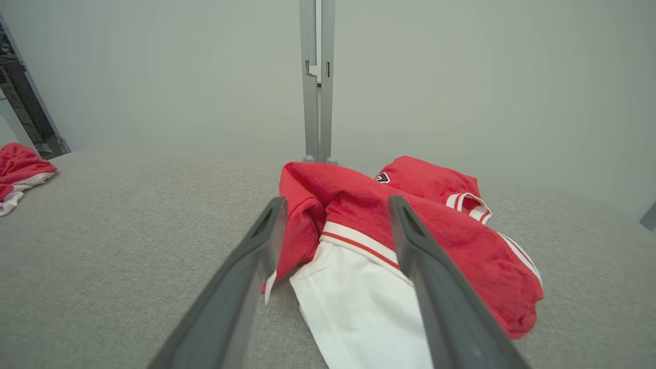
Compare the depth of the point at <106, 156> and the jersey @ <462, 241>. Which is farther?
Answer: The point at <106, 156> sits farther back.
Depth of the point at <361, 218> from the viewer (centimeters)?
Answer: Roughly 22.4 centimeters.
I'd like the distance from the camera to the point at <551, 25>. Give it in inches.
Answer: That's 19.8 inches.
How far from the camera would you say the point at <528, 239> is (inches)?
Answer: It's about 11.3 inches away.
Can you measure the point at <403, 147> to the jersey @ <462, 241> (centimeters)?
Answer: About 51.7 centimeters.
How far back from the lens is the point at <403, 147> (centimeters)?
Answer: It's roughly 69.7 centimeters from the lens.
